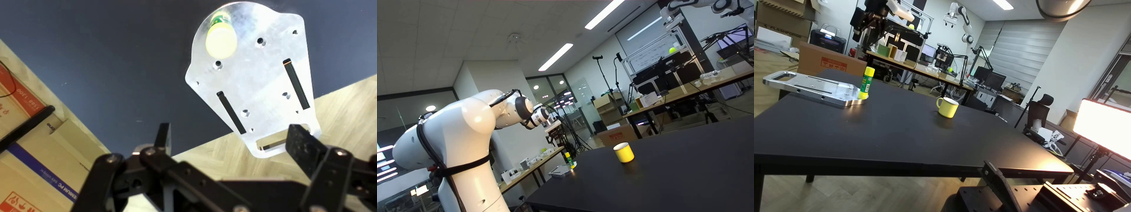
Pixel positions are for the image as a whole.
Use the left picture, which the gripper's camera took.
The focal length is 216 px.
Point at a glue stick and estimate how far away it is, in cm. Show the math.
Pixel: (222, 42)
Opposite edges: (206, 35), (236, 35)
Apparent span = 236 - 206 = 30 px
Physical span ≈ 2.8 cm
Depth = focal length · physical span / apparent span = 216 · 2.8 / 30 = 20.2 cm
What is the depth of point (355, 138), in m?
1.266
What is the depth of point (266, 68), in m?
0.336
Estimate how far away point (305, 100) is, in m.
0.355
